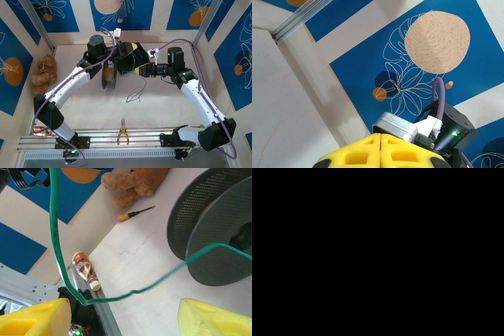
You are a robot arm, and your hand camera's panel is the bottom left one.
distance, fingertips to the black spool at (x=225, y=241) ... 25.1 centimeters
